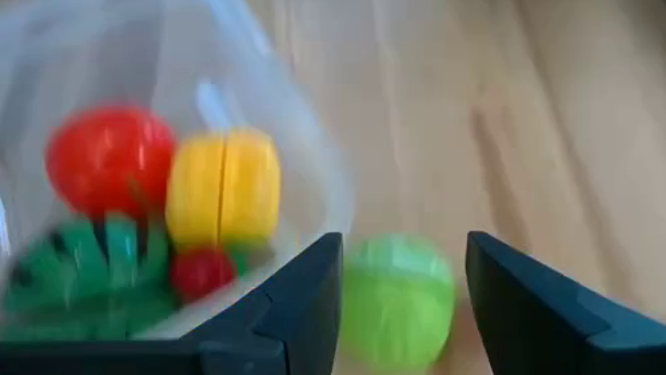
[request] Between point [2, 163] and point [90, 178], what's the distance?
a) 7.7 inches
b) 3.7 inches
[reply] b
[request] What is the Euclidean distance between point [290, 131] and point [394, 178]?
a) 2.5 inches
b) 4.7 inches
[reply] a
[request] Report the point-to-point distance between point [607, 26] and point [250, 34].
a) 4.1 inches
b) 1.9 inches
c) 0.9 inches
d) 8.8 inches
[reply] d
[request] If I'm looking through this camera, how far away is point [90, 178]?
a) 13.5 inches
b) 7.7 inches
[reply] b
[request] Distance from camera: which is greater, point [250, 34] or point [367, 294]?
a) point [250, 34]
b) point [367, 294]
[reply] a
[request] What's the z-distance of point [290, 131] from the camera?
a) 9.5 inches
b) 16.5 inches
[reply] a
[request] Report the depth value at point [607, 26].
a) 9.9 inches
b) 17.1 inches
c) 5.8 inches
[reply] a
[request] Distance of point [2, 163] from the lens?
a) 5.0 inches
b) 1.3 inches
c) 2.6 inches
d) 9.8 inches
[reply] d
